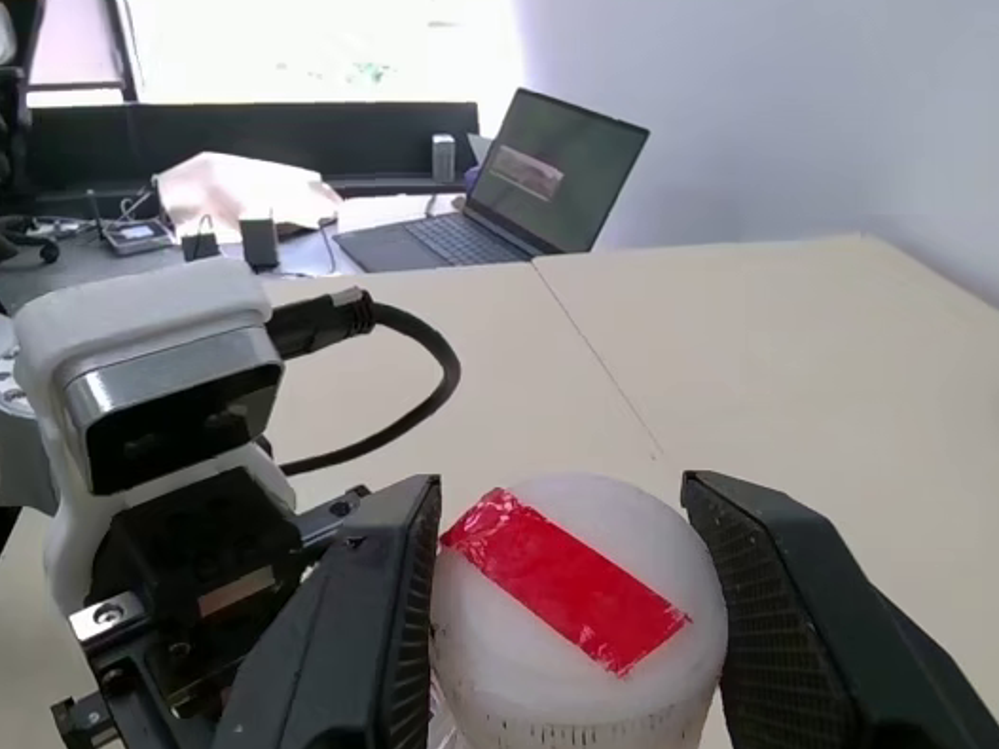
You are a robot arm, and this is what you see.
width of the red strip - 1.0 cm
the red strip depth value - 8.5 cm
